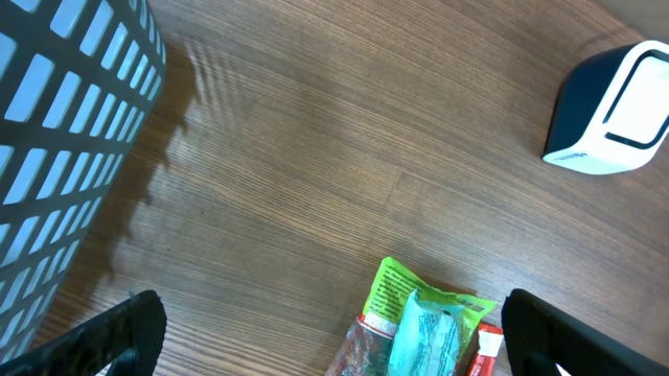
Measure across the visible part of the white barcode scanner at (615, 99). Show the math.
Physical span ≈ 13.2 cm
Opposite edges: (598, 174), (629, 46)
Span in pixels = √((629 − 598)² + (174 − 46)²) = 132 px
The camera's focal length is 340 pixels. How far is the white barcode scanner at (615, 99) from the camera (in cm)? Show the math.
Distance = focal length × physical span / span in pixels = 340 × 13.2 / 132 = 34.0 cm
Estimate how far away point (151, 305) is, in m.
0.089
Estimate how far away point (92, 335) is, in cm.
6.9
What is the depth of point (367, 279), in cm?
35.3
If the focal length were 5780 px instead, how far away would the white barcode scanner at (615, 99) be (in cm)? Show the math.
Distance = focal length × physical span / span in pixels = 5780 × 13.2 / 132 = 578.0 cm
